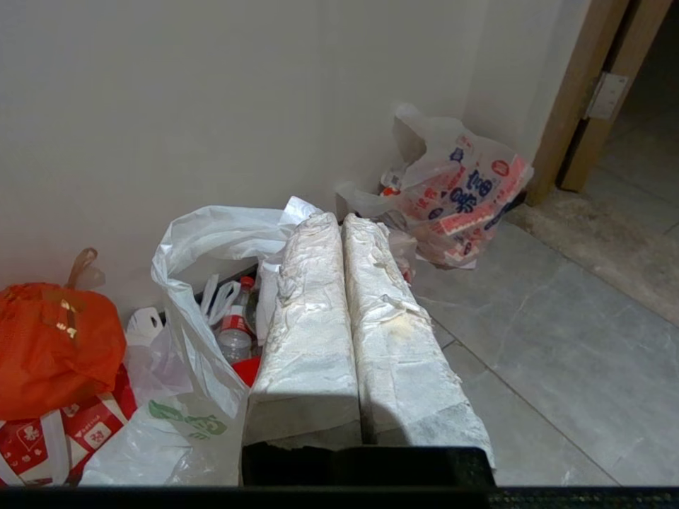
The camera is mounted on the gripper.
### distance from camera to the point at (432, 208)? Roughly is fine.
approximately 98 centimeters

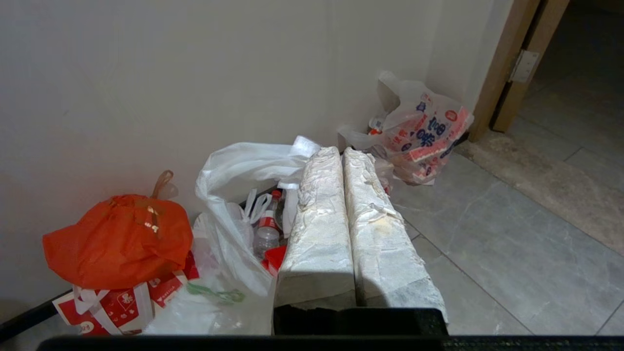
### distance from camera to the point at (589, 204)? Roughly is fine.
approximately 94 centimeters

